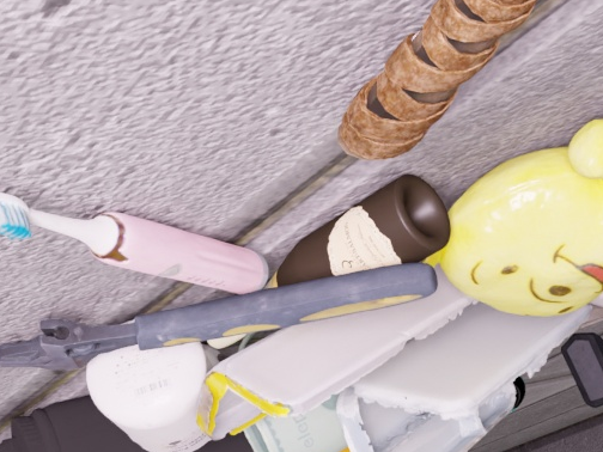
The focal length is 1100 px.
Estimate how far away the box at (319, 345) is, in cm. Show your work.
Opposite edges: (198, 406), (473, 301)
True size ~ 19.0 cm
Apparent size = sqrt((473 - 198)**2 + (406 - 301)**2) = 294 px
Distance = focal length * true size / apparent size = 1100 * 19.0 / 294 = 71.1 cm
